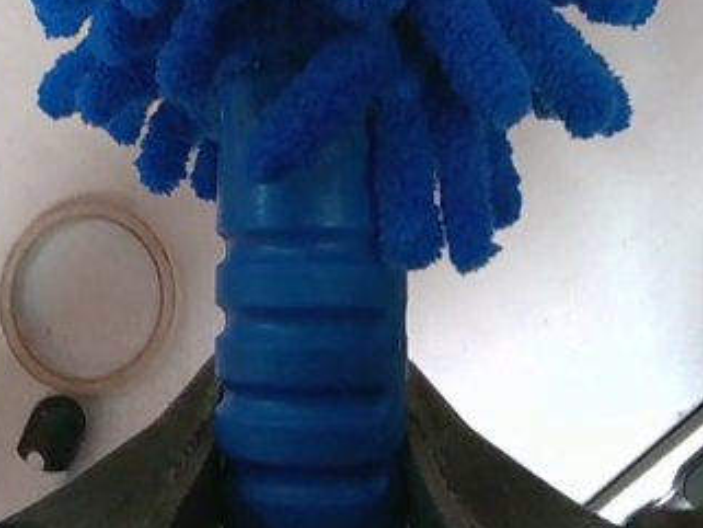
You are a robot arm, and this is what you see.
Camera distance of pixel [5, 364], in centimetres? 41.8 cm.
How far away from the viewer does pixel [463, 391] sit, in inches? 14.9 in.
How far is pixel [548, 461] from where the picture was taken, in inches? 14.5 in.
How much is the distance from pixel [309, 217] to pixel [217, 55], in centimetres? 2.3 cm.
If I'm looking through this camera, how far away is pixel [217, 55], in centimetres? 10.5 cm.
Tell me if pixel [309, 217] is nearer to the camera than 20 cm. Yes.
